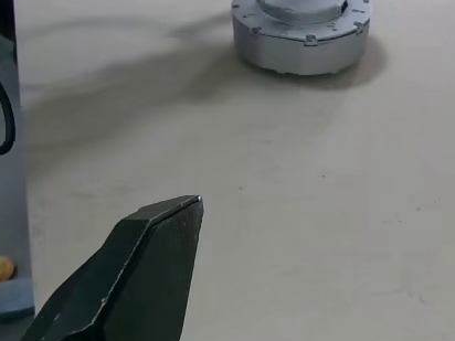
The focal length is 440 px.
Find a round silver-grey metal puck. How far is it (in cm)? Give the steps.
Position in the image: (298, 25)
Edges: (233, 25), (368, 25)
Size in the image = 368 − 233 = 135 px
Physical size ≈ 9.3 cm
Distance = focal length × physical size ÷ size in the image = 440 × 9.3 ÷ 135 = 30.3 cm
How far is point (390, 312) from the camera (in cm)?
17.6
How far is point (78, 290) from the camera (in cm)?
6.3
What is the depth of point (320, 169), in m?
0.239
